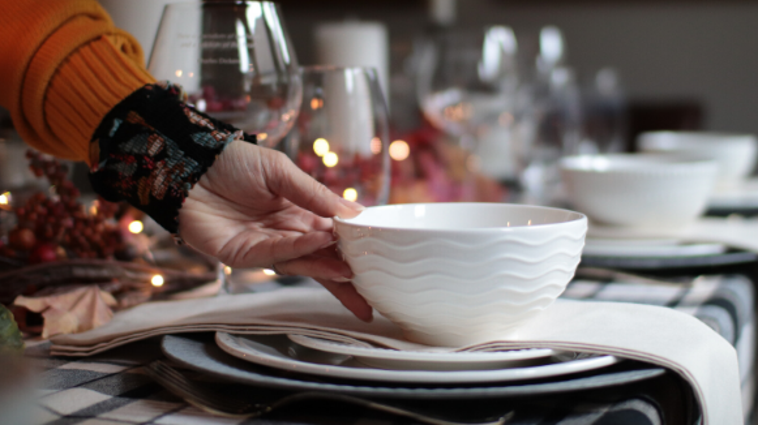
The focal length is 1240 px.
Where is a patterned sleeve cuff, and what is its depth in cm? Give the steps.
Pixel: (155, 151)
Edge pixels: (94, 189), (212, 117)
Apparent size = √((212 − 94)² + (189 − 117)²) = 138 px
Real size ≈ 9.9 cm
Depth = focal length × real size / apparent size = 1240 × 9.9 / 138 = 89.0 cm
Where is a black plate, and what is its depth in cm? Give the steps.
Pixel: (287, 381)
Edge pixels: (166, 353), (663, 373)
Apparent size = √((663 − 166)² + (373 − 353)²) = 497 px
Real size ≈ 28.7 cm
Depth = focal length × real size / apparent size = 1240 × 28.7 / 497 = 71.6 cm
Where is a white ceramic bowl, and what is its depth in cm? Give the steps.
Pixel: (461, 265)
Edge pixels: (351, 267), (578, 260)
Apparent size = √((578 − 351)² + (267 − 260)²) = 227 px
Real size ≈ 13.8 cm
Depth = focal length × real size / apparent size = 1240 × 13.8 / 227 = 75.4 cm
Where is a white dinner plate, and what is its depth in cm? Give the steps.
Pixel: (352, 368)
Edge pixels: (219, 344), (611, 364)
Apparent size = √((611 − 219)² + (364 − 344)²) = 393 px
Real size ≈ 23.2 cm
Depth = focal length × real size / apparent size = 1240 × 23.2 / 393 = 73.2 cm
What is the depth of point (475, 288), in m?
0.74
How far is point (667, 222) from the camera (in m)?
1.24
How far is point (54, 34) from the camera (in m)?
0.96
